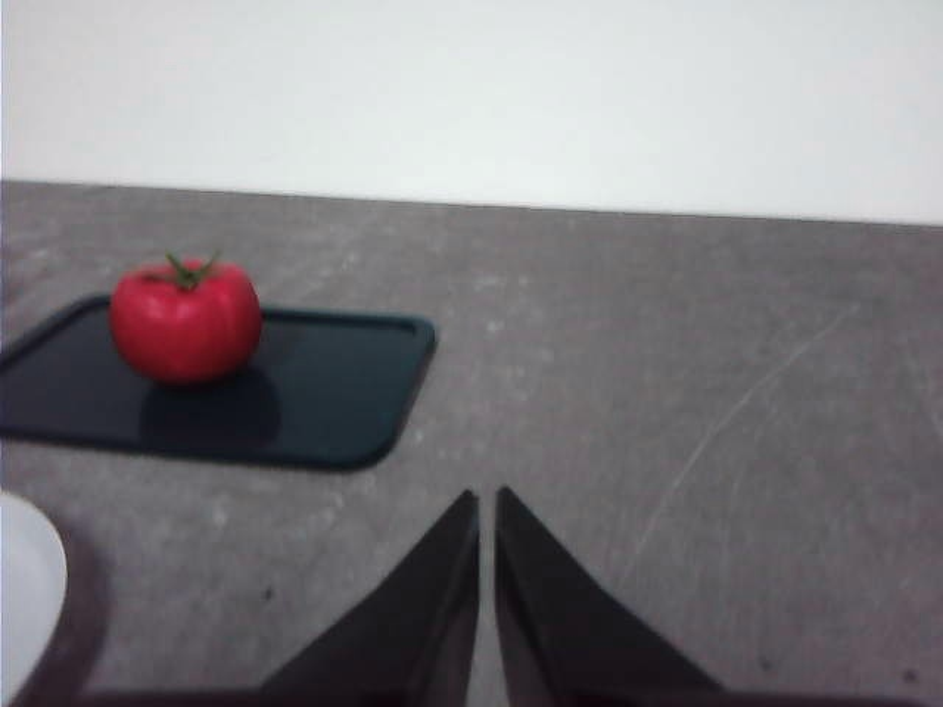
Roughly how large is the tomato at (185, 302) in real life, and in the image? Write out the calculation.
Real span ≈ 7.5 cm
Edges: (185, 259), (185, 383)
Span in pixels = 383 - 259 = 124 px
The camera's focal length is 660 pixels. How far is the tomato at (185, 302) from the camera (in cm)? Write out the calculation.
Distance from the camera = focal length · real span / span in pixels = 660 · 7.5 / 124 = 39.9 cm
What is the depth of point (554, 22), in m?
0.632
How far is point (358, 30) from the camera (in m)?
0.653
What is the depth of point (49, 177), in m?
0.762
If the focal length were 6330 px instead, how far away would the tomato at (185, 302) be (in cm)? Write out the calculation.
Distance from the camera = focal length · real span / span in pixels = 6330 · 7.5 / 124 = 382.9 cm
